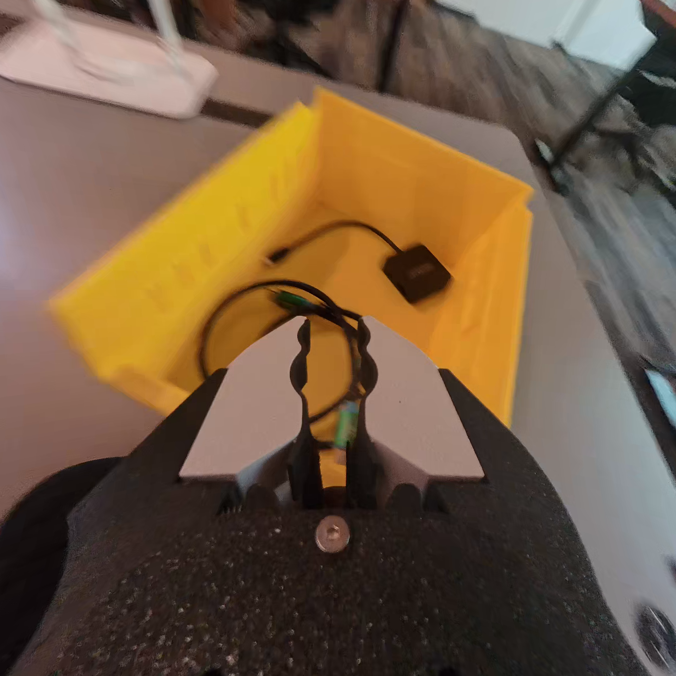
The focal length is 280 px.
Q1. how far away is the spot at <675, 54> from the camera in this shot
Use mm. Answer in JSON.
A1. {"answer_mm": 1424}

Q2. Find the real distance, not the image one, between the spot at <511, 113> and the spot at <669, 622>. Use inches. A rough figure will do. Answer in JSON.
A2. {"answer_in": 123}

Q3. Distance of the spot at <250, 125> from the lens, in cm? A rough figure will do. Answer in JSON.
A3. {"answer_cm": 39}

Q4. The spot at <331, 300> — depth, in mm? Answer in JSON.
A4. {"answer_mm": 255}

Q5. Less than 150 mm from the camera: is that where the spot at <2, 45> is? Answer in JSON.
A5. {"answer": false}

